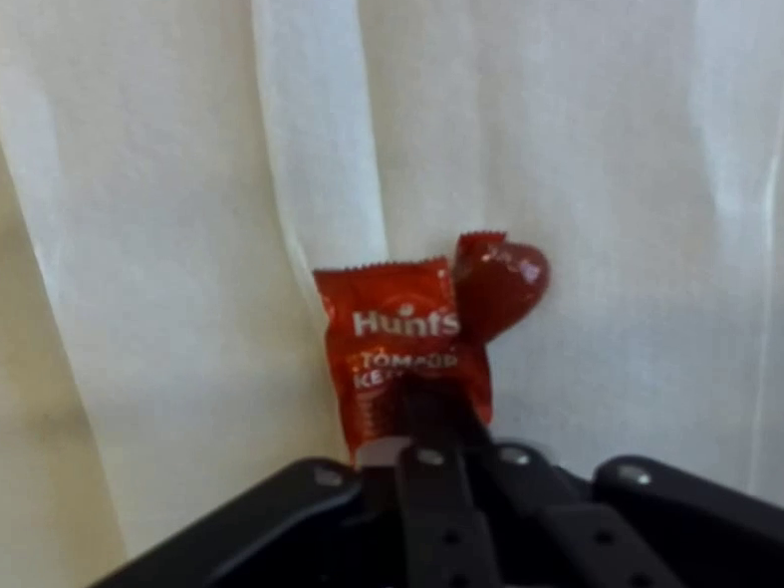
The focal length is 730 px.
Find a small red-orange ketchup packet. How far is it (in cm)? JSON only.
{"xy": [392, 336], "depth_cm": 15.8}
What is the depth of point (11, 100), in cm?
14.6
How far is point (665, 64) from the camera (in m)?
0.14
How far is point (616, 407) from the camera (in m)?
0.18
